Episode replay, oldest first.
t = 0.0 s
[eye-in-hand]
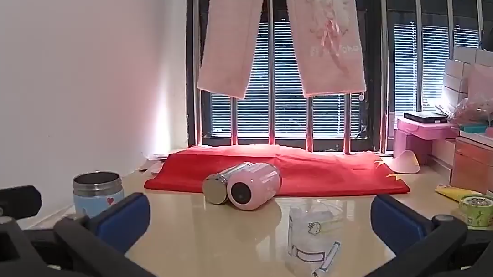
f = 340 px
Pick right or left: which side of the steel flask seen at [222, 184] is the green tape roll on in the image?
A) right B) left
A)
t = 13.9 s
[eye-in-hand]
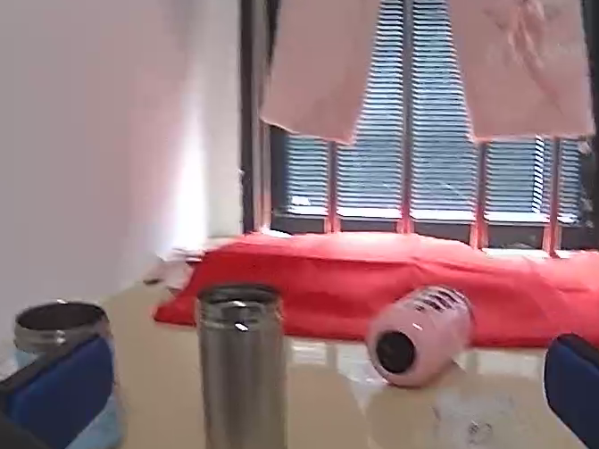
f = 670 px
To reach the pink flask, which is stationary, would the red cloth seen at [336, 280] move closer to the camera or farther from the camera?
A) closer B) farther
A)
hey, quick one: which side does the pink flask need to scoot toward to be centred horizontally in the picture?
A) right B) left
B)
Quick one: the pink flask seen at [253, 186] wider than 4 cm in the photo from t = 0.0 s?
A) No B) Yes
B)
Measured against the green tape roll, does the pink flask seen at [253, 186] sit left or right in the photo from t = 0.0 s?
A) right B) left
B)
